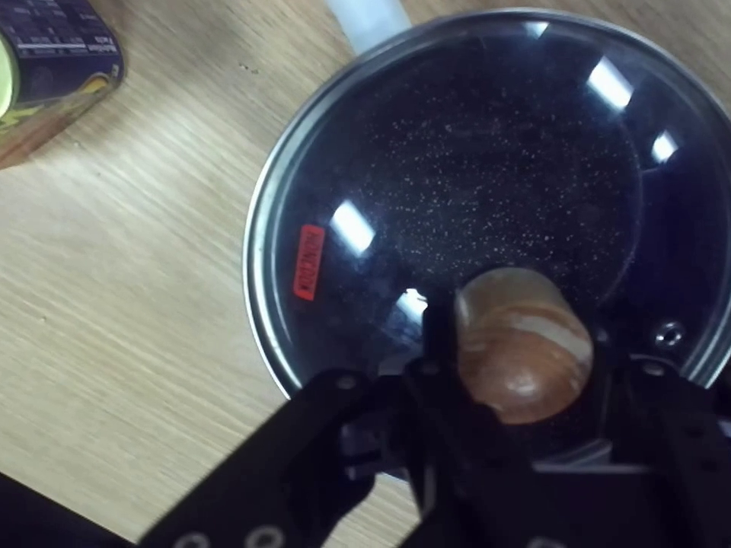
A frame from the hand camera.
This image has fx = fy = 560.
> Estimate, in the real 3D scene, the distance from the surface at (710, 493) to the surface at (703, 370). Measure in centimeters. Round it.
12 centimeters
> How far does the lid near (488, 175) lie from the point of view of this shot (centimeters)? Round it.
18 centimeters
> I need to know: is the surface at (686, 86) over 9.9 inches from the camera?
no
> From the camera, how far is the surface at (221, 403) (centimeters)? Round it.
32 centimeters
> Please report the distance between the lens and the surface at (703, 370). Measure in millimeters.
178 millimeters
